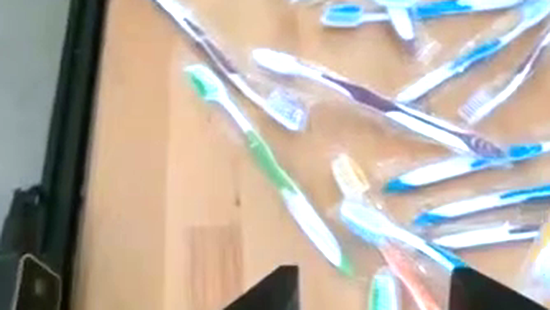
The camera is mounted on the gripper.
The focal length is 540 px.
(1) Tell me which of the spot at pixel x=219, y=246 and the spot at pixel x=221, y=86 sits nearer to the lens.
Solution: the spot at pixel x=219, y=246
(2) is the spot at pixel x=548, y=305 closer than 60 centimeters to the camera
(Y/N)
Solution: Y
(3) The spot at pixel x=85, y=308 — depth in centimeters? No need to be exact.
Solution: around 31 centimeters
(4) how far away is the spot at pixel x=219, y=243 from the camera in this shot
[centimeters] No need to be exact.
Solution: around 33 centimeters
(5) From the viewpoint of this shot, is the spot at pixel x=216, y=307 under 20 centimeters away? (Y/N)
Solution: N
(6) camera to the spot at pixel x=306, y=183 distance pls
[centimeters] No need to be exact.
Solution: around 35 centimeters
